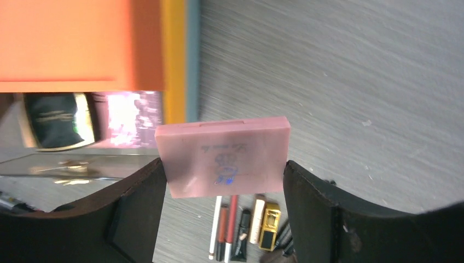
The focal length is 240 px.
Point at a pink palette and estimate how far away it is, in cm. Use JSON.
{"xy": [222, 156], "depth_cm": 13.2}
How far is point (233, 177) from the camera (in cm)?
14.1
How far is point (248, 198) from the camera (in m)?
0.41
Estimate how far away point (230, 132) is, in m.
0.12
